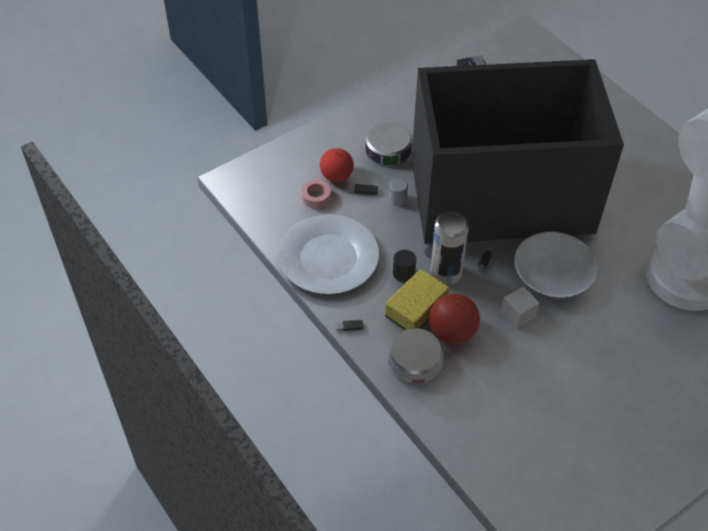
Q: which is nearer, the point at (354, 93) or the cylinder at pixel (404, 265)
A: the cylinder at pixel (404, 265)
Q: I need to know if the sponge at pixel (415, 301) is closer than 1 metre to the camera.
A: no
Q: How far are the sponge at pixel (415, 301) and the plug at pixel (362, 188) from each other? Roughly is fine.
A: roughly 0.3 metres
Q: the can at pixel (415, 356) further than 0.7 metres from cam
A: yes
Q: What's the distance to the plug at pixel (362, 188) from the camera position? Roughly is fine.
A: roughly 1.8 metres
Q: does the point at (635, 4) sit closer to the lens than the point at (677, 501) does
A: no
